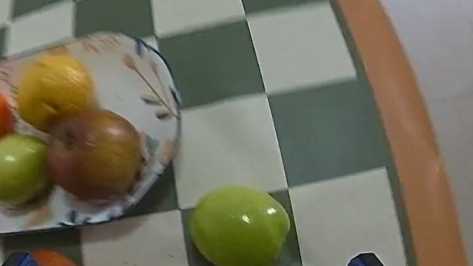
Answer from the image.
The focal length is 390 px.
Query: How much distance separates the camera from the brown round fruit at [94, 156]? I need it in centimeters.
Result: 23.7 cm
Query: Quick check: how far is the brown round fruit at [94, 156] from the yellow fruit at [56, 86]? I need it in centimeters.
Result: 6.2 cm
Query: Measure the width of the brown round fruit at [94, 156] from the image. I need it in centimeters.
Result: 6.2 cm
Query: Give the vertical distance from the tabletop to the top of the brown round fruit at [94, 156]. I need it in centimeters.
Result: 6.2 cm
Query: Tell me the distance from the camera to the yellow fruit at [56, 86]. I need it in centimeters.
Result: 25.9 cm
